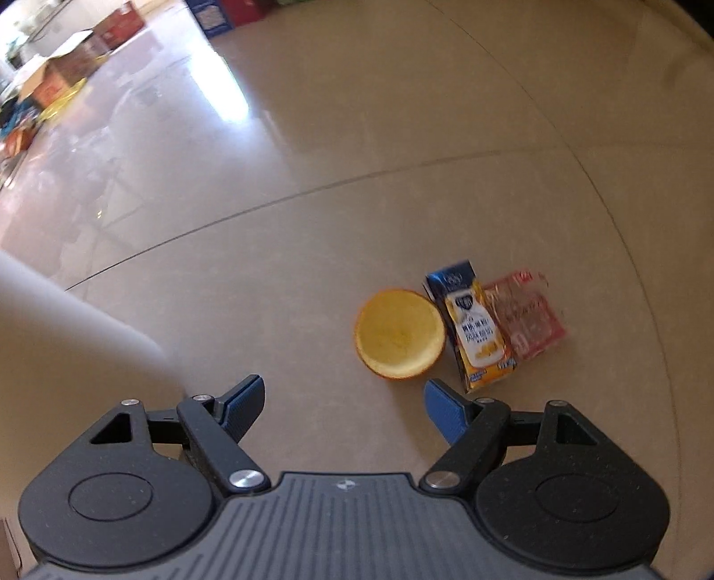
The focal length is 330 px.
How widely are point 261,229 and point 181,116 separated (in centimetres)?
44.1

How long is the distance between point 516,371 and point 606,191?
0.29 meters

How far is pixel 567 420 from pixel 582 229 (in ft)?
1.17

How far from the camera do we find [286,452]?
1.032ft

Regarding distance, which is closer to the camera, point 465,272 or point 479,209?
point 465,272

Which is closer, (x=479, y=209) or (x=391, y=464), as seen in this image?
(x=391, y=464)

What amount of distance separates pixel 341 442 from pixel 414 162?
13.60 inches

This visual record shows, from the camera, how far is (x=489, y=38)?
48.2 cm

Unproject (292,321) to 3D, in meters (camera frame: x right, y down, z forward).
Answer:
(-0.062, 0.014, 0.362)

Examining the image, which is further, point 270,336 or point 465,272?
point 270,336

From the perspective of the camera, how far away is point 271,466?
312 mm

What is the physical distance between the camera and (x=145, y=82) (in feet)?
2.48

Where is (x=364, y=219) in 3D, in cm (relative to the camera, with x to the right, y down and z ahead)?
(1.9, -10.5, 38.6)

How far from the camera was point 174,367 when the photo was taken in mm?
375

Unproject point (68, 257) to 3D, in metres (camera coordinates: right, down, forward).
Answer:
(-0.602, -0.110, 0.526)

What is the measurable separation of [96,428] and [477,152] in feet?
1.53

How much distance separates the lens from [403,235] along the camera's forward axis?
0.37 metres

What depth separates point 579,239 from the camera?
0.32 m

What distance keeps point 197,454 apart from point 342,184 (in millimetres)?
399

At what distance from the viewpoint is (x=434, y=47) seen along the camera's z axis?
491mm

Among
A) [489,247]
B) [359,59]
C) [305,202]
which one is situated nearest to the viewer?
[489,247]

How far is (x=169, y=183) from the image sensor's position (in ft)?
1.64

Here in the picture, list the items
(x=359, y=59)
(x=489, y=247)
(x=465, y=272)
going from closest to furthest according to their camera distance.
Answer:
1. (x=465, y=272)
2. (x=489, y=247)
3. (x=359, y=59)
